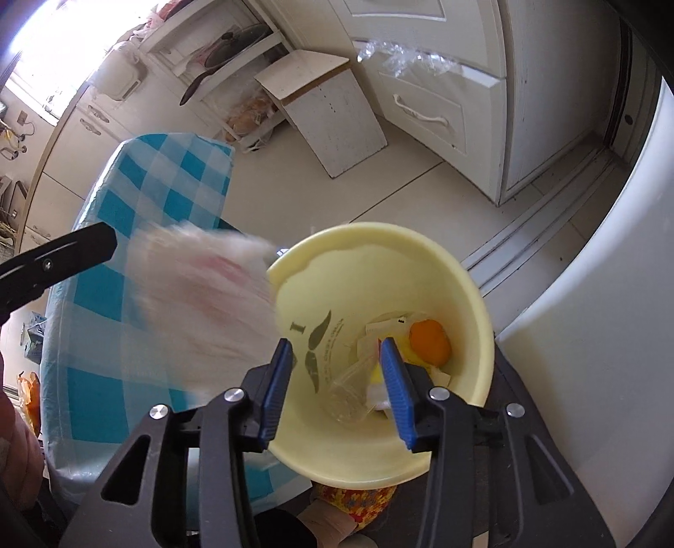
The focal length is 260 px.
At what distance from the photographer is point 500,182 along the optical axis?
0.313m

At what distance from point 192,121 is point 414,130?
36.74 inches

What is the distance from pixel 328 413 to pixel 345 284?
0.157m

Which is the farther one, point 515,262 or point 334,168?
point 334,168

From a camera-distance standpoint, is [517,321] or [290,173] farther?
[290,173]

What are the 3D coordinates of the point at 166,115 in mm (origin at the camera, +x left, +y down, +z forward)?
(698, -685, 725)

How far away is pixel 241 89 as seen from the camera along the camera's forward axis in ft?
2.170

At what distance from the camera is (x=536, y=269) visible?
35.7 centimetres

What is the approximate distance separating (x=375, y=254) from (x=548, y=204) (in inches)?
16.96

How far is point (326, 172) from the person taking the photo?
64.0 cm

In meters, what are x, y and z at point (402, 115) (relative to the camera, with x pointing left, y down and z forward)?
(-0.128, -0.326, 0.418)

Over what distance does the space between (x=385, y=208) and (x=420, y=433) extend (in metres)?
0.512

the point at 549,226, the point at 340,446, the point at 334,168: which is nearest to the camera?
the point at 340,446

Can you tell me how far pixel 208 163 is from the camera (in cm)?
45.5

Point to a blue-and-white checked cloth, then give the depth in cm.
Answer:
[160, 186], 33.6 cm

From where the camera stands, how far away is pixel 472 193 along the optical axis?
1.489ft

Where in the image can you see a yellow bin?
(455,270)

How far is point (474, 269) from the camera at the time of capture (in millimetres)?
410

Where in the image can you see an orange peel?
[430,342]

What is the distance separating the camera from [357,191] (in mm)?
574
